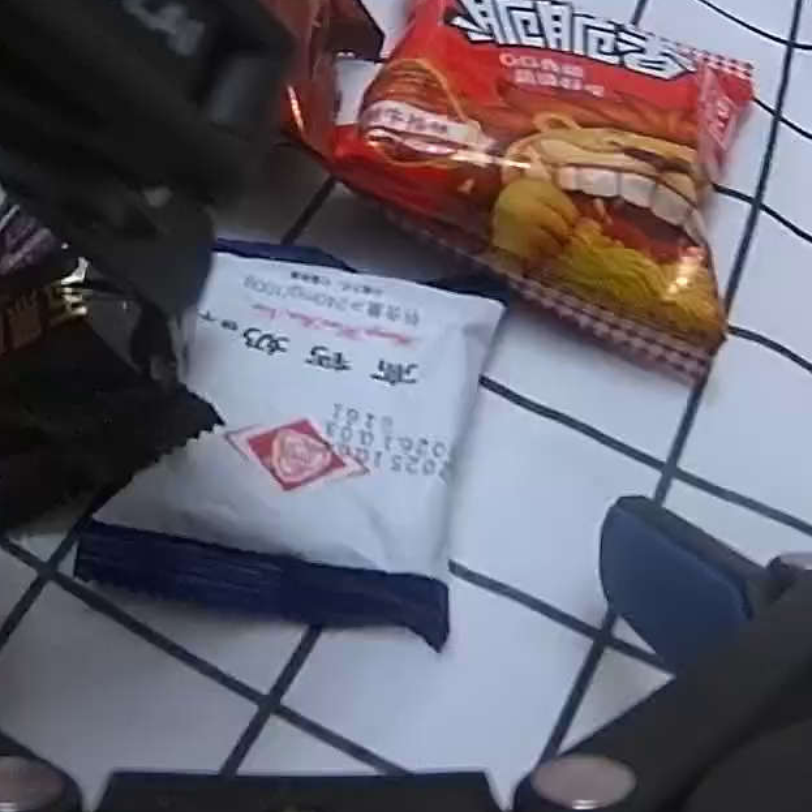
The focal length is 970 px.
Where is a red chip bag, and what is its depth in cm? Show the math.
Position in the image: (542, 136)
Opposite edges: (367, 90), (702, 213)
Span in pixels = sqrt((702 - 367)^2 + (213 - 90)^2) = 357 px
Actual span ≈ 7.3 cm
Distance from the camera = focal length * actual span / span in pixels = 970 * 7.3 / 357 = 19.8 cm
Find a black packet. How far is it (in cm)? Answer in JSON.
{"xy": [72, 394], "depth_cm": 16.0}
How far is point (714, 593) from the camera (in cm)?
10.1
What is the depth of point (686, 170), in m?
0.184
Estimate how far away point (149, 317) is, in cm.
16.1
